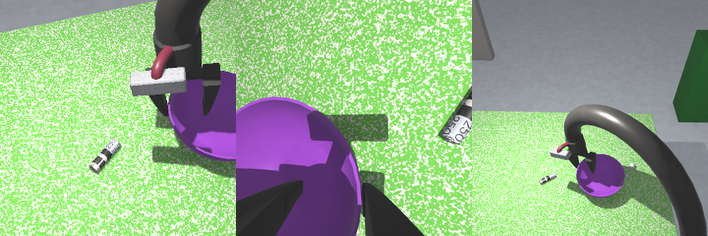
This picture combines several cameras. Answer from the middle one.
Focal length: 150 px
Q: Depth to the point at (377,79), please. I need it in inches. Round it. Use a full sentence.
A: From the viewpoint of this photo, the point at (377,79) is 7 in away.
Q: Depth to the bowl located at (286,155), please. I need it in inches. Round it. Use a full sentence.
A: From the viewpoint of this photo, the bowl located at (286,155) is 8 in away.
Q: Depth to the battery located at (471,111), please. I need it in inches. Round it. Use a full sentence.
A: From the viewpoint of this photo, the battery located at (471,111) is 6 in away.
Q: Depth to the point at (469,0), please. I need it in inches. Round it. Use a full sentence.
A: From the viewpoint of this photo, the point at (469,0) is 6 in away.
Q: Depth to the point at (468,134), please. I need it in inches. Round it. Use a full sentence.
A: From the viewpoint of this photo, the point at (468,134) is 6 in away.
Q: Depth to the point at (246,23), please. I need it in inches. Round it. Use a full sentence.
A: From the viewpoint of this photo, the point at (246,23) is 10 in away.
